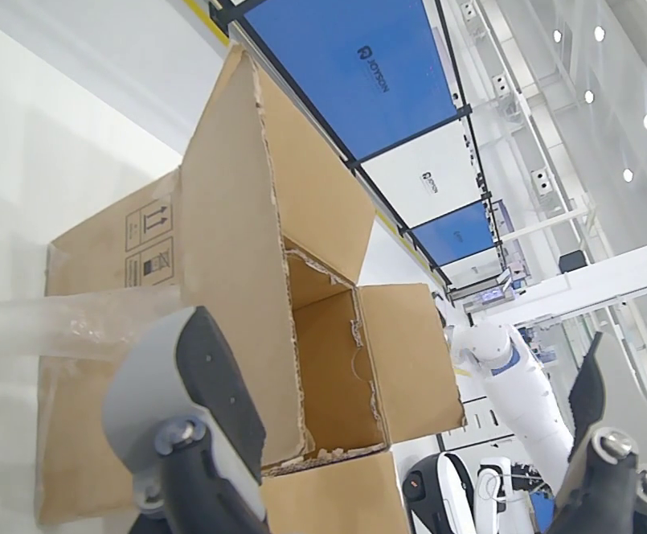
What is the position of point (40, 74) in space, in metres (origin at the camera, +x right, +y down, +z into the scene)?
(-0.287, -0.194, 0.463)

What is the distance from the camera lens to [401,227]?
4484 mm

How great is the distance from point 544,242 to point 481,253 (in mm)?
1739

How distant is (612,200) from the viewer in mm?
5899

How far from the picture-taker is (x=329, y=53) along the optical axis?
2.597 m

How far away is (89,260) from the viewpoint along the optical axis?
0.367 metres

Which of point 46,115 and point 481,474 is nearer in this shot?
point 46,115

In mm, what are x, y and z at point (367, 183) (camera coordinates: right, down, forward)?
(422, -779, 3729)

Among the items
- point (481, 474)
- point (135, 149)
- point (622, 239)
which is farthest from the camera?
point (622, 239)

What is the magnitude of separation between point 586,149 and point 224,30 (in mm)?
6394

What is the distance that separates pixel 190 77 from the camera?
1975 mm

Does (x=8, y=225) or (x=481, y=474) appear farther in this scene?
(x=481, y=474)

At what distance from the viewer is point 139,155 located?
1.787 feet

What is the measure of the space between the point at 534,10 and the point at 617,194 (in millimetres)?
3573

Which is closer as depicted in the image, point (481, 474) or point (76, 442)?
point (76, 442)

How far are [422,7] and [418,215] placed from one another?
221.3cm

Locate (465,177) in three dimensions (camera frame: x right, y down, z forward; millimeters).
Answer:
(1408, -905, 3772)

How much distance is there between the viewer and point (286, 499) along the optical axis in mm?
277

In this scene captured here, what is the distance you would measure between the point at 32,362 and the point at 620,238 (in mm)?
7545

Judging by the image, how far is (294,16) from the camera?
7.837ft

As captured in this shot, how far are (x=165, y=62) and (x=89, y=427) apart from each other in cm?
189.1

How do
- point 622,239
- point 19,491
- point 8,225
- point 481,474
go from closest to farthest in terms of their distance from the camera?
point 19,491, point 8,225, point 481,474, point 622,239

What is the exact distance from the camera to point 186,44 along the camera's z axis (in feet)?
6.659
